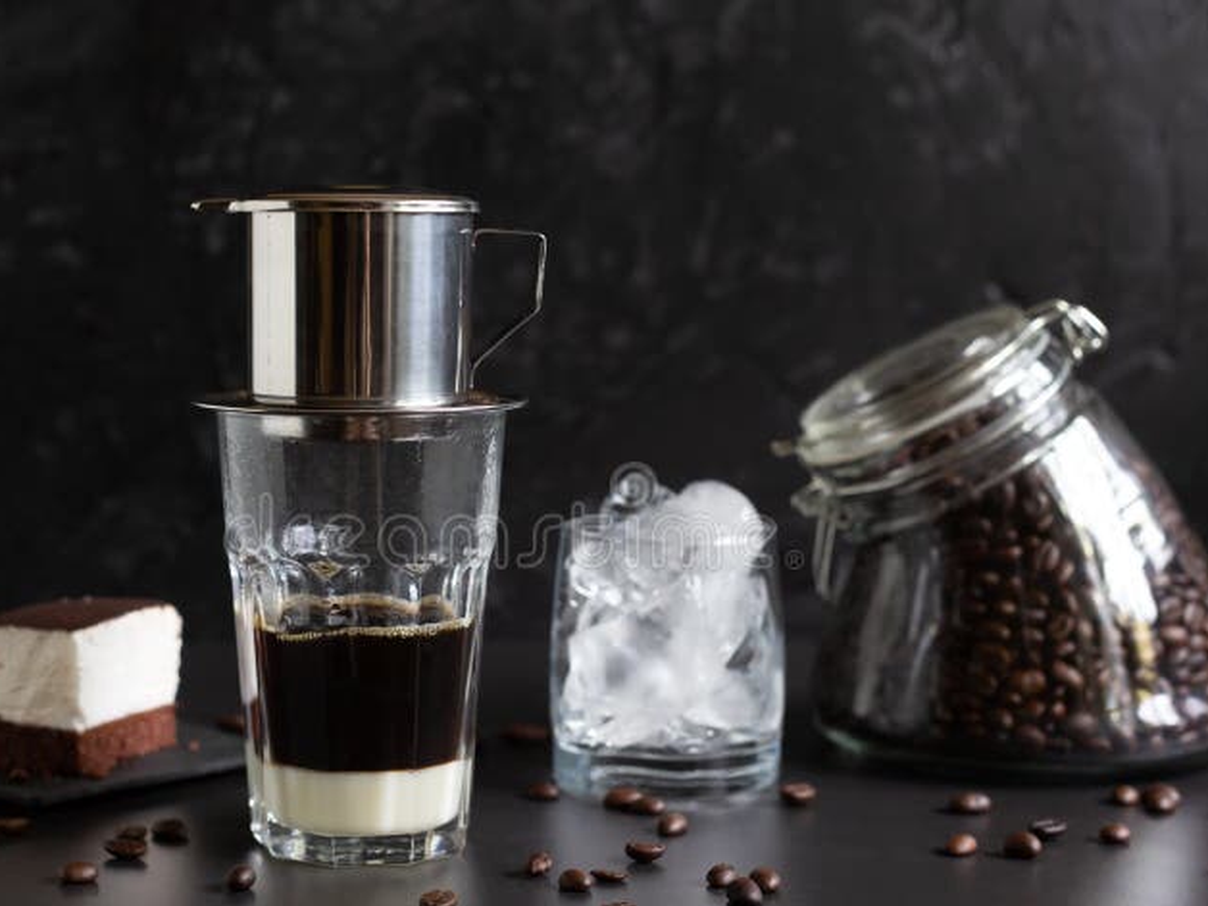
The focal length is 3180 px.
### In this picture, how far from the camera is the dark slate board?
about 0.984 m

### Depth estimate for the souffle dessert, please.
about 1.001 m

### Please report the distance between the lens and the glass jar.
about 1.009 m

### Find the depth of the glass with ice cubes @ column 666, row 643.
about 1.011 m

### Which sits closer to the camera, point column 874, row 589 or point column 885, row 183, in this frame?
point column 874, row 589

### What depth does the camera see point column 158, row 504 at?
about 1.253 m

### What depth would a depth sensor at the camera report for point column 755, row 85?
about 1.231 m

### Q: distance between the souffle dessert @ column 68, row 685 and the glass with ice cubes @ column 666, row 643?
about 0.190 m

